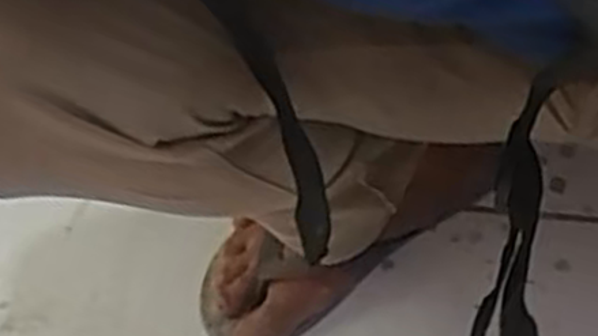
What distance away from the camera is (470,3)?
1.098 ft

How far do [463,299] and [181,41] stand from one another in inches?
14.56

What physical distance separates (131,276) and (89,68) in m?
0.392

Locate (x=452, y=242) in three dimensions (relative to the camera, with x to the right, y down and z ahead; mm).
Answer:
(110, 54, 695)

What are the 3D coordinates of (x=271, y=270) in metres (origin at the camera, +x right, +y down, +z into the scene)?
(-0.018, 0.069, 0.666)

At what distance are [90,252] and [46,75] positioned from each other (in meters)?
0.413

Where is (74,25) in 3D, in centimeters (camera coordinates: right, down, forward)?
(-7.4, -4.7, 34.6)

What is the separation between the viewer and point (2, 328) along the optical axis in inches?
28.35

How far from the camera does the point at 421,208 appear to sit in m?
0.682

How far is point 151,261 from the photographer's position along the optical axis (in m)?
0.730

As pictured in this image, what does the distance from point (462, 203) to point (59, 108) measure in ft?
1.312

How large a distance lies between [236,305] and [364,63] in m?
0.291

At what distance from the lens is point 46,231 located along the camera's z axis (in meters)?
0.761

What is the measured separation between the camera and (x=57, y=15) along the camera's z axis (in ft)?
1.120

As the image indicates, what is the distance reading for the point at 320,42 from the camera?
424 mm

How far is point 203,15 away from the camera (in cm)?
36.6

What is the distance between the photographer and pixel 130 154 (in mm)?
388

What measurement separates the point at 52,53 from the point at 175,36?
1.66 inches
